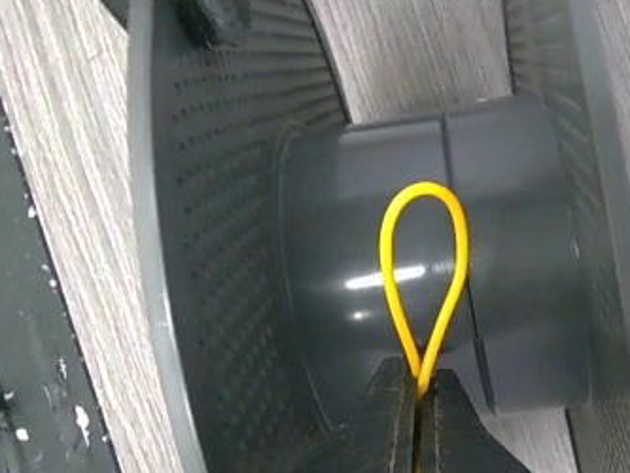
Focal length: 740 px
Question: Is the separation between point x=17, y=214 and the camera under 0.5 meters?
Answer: Yes.

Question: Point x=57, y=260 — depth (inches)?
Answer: 13.1

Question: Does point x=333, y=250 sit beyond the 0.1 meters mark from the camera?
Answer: Yes.

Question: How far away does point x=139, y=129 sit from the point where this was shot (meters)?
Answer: 0.107

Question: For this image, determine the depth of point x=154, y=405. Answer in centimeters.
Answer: 32.1

